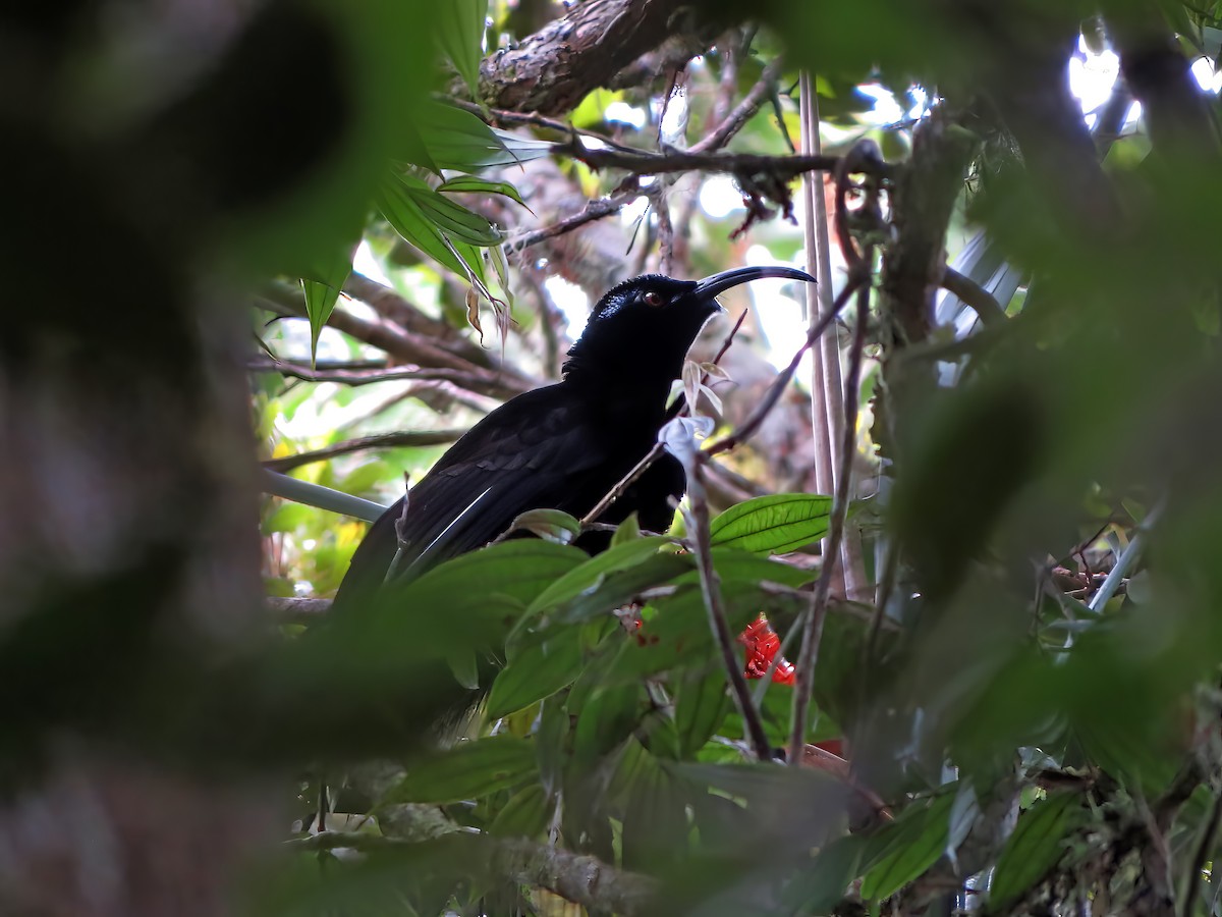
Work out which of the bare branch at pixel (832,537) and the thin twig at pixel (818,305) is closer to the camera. the bare branch
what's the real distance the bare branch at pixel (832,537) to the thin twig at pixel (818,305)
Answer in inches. 13.7 in
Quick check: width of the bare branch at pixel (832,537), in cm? 0.8 cm
